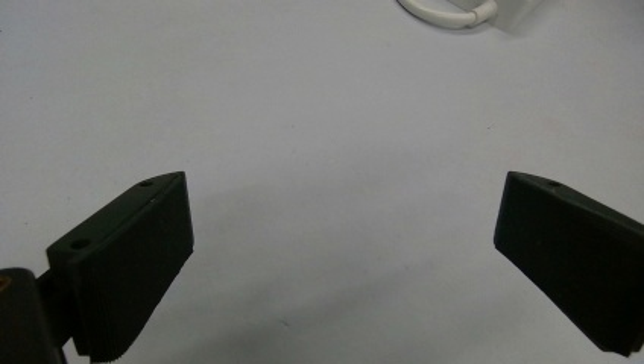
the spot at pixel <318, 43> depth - 7.5 inches.
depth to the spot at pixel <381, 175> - 5.8 inches.
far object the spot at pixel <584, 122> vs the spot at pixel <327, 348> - The spot at pixel <584, 122>.
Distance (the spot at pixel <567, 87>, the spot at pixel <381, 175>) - 5.7 inches.
